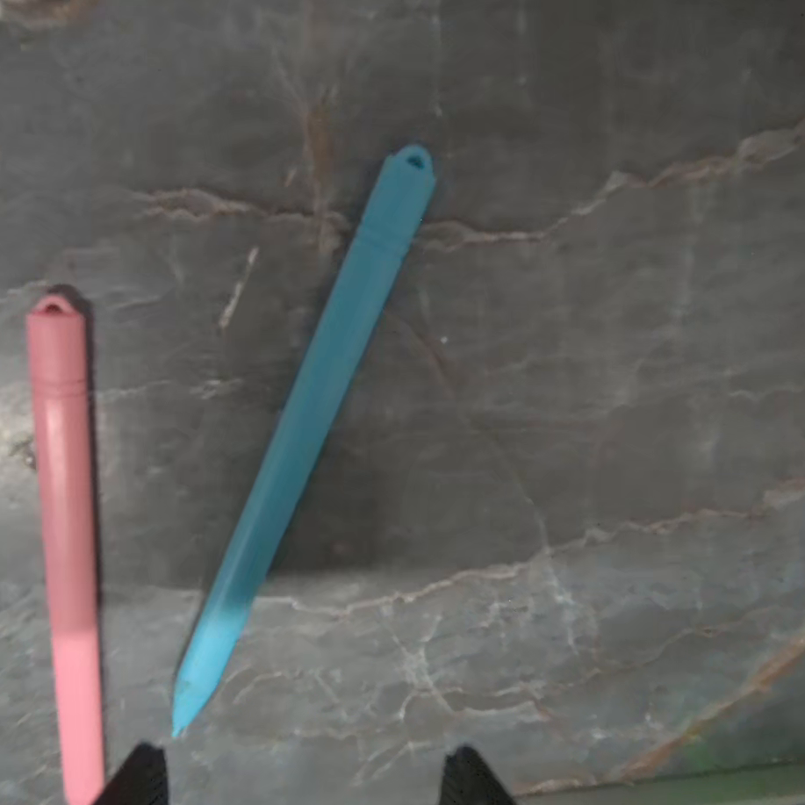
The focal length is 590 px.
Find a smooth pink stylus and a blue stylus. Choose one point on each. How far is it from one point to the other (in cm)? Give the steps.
Smooth pink stylus: pixel (54, 319), depth ≈ 9.4 cm
Blue stylus: pixel (406, 183), depth ≈ 9.2 cm
Gap across the image ≈ 5.9 cm
Depth gap = 9.4 - 9.2 = 0.2 cm
Distance = √(gap across the image² + depth gap²) = √(5.9² + 0.2²) = 5.9 cm
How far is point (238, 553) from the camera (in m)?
0.12
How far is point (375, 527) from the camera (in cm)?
12.2
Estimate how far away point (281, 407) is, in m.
0.11
